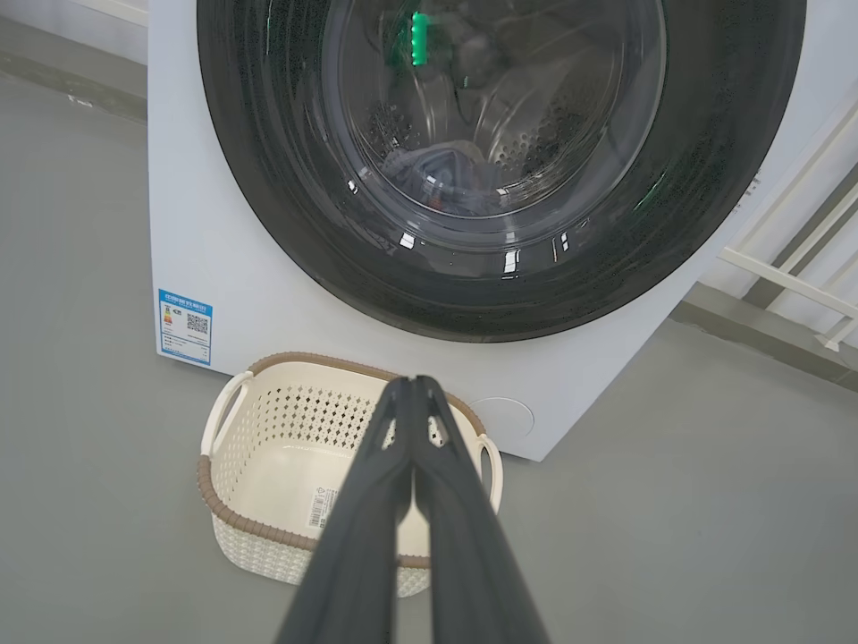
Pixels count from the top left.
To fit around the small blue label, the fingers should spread 65 mm.
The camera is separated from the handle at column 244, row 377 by 440 mm.
